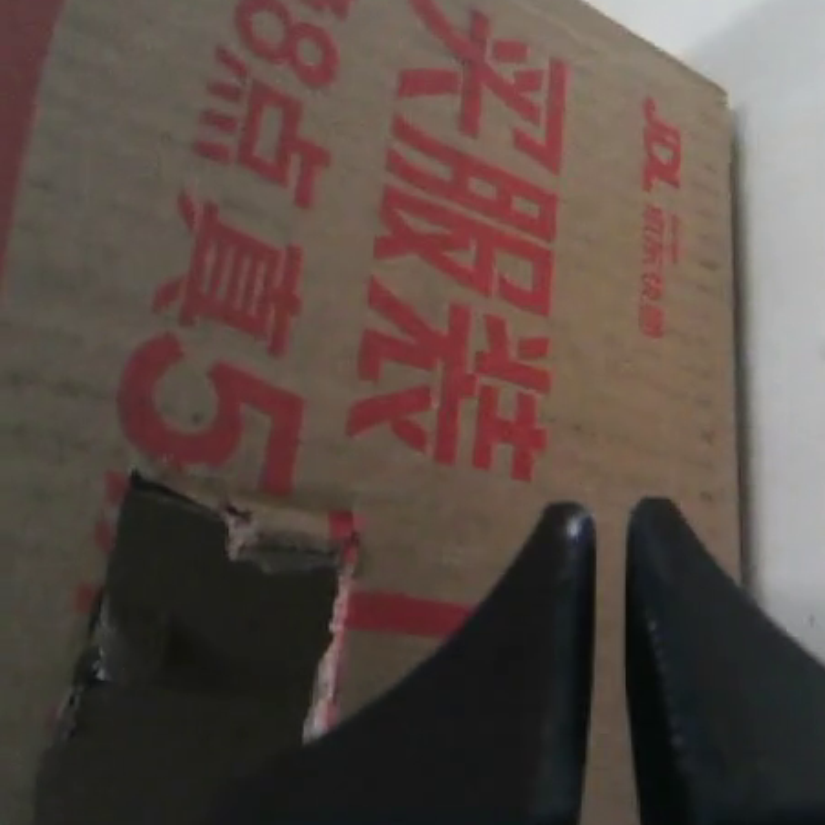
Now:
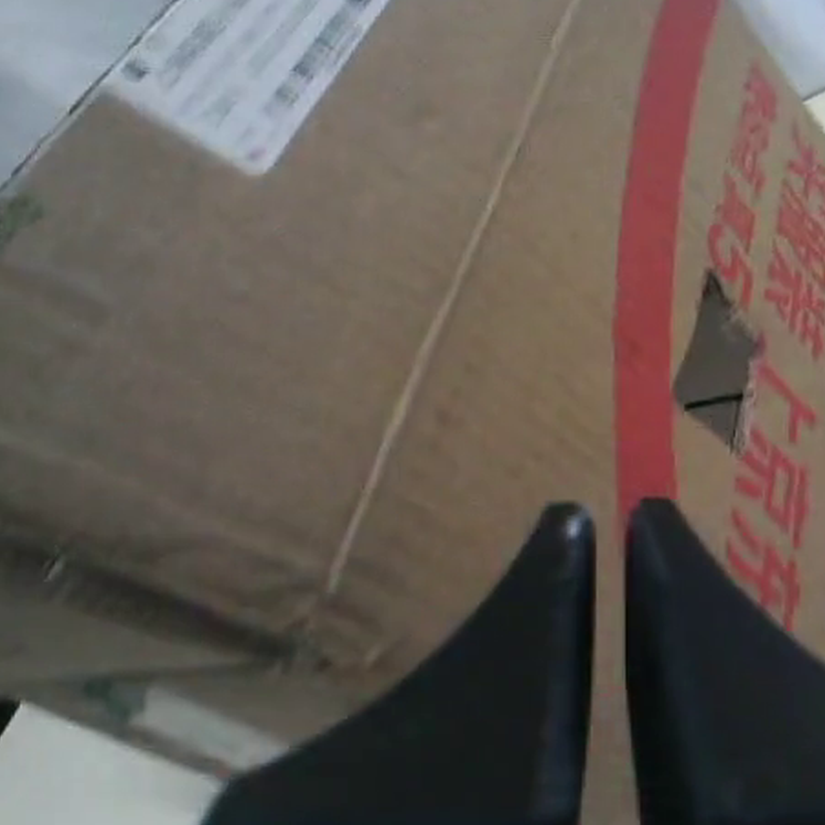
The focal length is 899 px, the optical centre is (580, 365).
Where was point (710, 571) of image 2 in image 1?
on the gripper
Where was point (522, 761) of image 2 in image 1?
on the gripper
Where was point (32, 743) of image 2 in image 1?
out of view
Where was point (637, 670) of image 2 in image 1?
on the gripper
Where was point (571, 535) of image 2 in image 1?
on the gripper
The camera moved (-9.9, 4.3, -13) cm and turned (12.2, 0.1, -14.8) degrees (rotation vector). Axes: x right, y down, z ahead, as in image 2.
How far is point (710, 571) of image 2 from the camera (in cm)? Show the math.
Same point in image 1: it moves with the camera, so can't triangulate
Depth: about 9.6 cm
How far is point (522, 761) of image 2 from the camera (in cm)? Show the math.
Same point in image 1: it moves with the camera, so can't triangulate
Depth: about 5.8 cm
